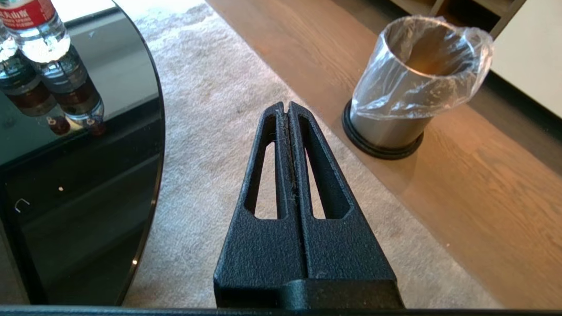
Before I go further, how long is the trash bin at <430, 62>?
A) 30.1 inches B) 14.3 inches
Answer: B
I'd like to know the width of the trash bin at <430, 62>.
A) 7.7 inches B) 16.7 inches C) 3.5 inches D) 36.4 inches
Answer: A
